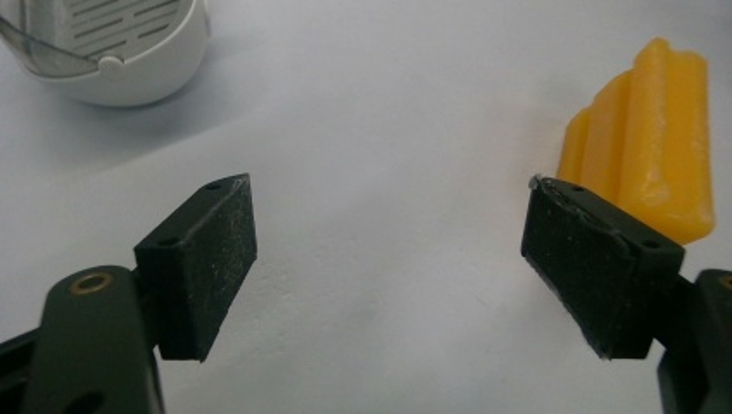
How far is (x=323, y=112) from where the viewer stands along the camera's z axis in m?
0.219

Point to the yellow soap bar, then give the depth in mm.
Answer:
[648, 147], 150 mm

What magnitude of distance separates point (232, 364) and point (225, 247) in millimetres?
88

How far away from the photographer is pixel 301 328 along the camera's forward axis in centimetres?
16.4

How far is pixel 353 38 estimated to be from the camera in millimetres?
251

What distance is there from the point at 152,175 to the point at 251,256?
4.52 inches

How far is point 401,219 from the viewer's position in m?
0.195

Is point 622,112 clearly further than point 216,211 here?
Yes

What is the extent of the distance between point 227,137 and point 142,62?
0.175 feet

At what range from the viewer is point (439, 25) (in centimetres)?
27.0

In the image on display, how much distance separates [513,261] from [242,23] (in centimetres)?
22.2

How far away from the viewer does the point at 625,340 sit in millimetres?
74

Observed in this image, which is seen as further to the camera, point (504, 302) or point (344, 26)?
point (344, 26)

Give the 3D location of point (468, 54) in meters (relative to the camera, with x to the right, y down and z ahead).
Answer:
(0.073, -0.106, 0.260)

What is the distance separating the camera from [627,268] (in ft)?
0.230

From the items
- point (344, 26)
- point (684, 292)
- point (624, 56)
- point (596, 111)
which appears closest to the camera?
point (684, 292)

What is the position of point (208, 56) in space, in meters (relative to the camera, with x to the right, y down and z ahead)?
(-0.096, -0.092, 0.228)

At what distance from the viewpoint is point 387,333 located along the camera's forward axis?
0.552ft
